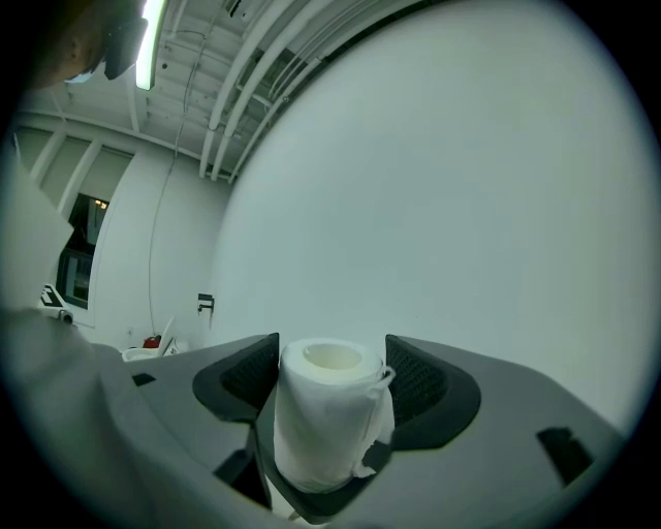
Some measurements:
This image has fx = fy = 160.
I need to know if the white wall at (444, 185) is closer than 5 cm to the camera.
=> No.
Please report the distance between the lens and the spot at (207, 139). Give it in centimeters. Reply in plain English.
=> Depth: 105.9 cm.
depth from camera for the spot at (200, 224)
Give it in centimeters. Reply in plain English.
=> That's 159.8 cm.
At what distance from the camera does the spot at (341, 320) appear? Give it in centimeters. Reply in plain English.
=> Close to 16.9 cm.
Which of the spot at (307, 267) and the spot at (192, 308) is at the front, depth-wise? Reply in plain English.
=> The spot at (307, 267) is closer to the camera.
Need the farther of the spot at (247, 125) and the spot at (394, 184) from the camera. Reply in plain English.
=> That would be the spot at (247, 125).
